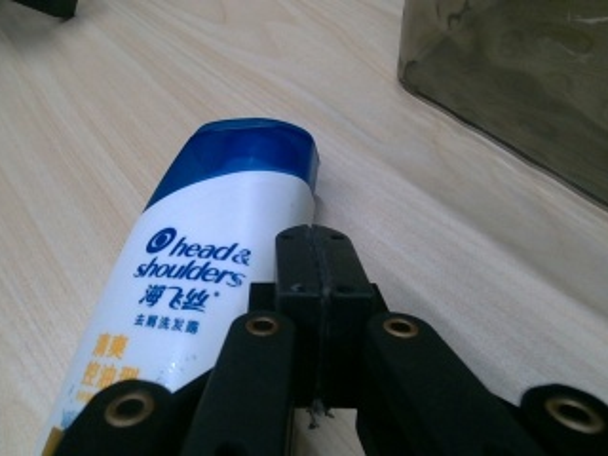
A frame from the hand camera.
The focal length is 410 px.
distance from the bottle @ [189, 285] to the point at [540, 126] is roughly 0.12 meters
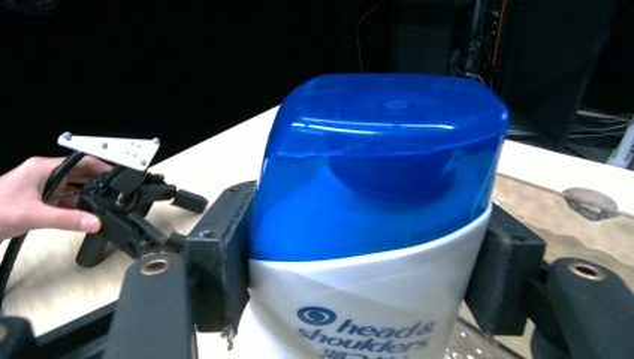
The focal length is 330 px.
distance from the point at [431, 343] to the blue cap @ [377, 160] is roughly 0.05 meters
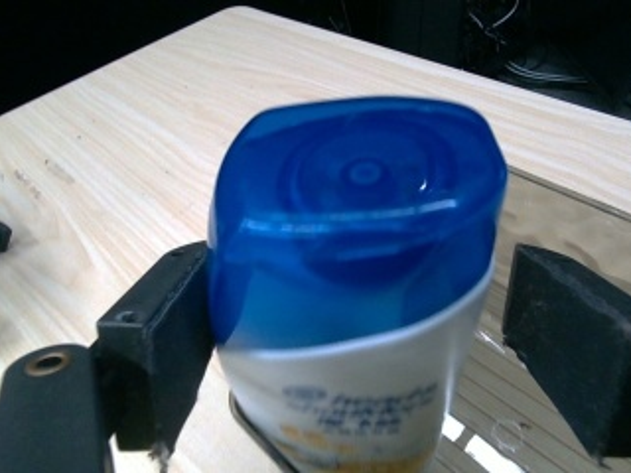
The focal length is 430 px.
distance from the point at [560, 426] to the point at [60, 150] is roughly 0.41 meters
